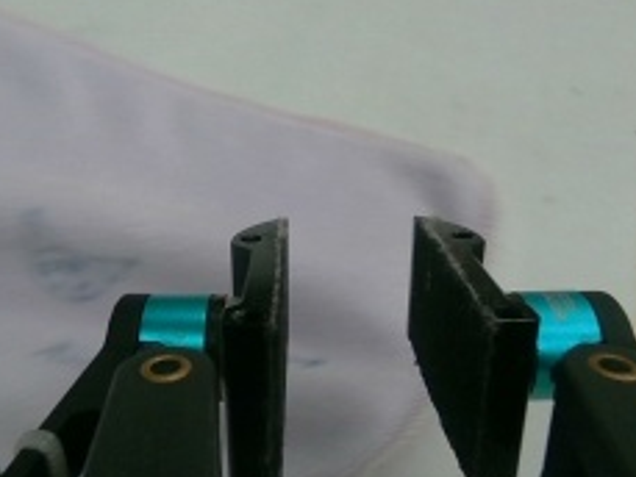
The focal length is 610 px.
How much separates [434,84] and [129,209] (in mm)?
114

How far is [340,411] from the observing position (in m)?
0.146

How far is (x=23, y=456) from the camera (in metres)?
0.063

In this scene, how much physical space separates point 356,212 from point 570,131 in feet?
0.277

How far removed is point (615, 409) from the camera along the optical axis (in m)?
0.062

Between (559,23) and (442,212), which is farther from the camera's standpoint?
(559,23)

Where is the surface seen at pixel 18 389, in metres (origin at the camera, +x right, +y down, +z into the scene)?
(-0.072, 0.036, 0.141)

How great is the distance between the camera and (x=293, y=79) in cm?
21.1

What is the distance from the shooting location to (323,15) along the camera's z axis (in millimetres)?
232

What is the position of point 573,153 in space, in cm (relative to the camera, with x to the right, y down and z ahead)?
(8.4, -2.8, 20.4)

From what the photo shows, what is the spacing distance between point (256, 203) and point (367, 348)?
5.4 centimetres

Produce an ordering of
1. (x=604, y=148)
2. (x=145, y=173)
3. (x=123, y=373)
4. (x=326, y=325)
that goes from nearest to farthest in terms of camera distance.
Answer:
(x=123, y=373)
(x=326, y=325)
(x=145, y=173)
(x=604, y=148)

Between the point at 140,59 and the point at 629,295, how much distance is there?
17.3 centimetres

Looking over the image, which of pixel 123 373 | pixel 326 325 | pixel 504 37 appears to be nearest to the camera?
pixel 123 373

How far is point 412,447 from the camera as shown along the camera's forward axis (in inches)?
5.65

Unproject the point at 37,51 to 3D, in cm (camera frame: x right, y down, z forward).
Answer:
(-9.9, -6.6, 20.8)

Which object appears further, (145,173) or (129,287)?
(145,173)

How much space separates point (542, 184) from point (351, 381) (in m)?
0.093

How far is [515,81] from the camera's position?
8.71 inches

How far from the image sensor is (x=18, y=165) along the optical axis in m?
0.178

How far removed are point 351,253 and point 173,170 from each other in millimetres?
60

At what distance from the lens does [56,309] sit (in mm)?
154

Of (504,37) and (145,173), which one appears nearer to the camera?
(145,173)
